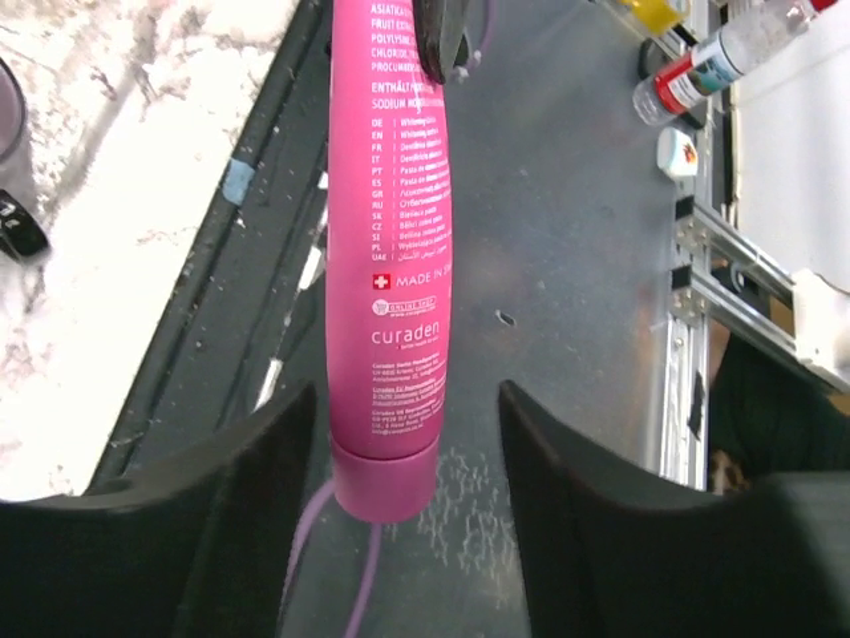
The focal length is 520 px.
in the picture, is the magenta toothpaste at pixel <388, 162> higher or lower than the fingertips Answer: Higher
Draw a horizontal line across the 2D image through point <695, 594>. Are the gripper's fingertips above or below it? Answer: Above
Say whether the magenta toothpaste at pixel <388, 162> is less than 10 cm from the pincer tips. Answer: Yes
